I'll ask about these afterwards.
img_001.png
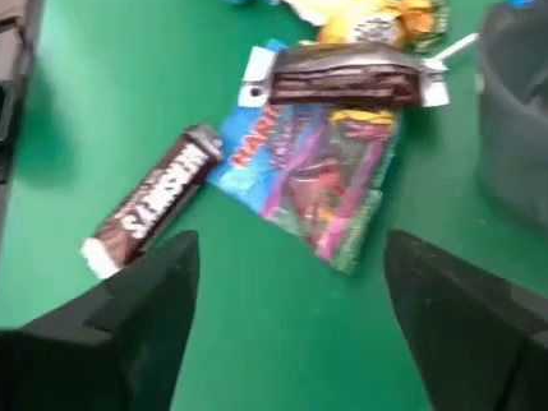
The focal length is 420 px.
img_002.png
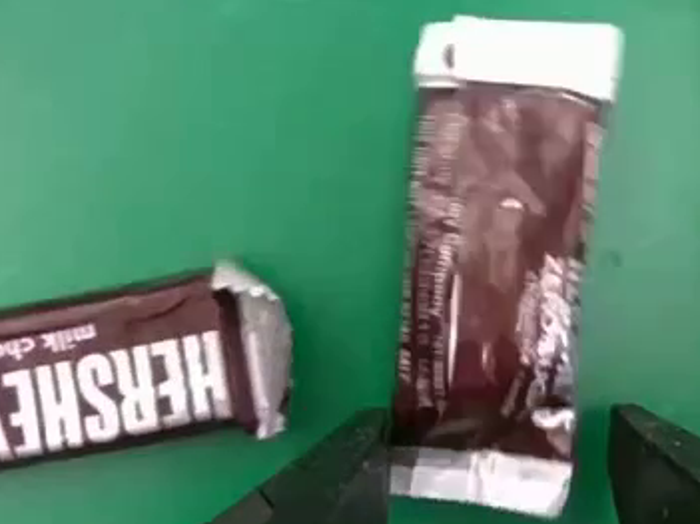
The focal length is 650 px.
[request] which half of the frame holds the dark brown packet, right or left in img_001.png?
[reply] Left.
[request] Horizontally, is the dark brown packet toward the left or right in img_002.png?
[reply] Right.
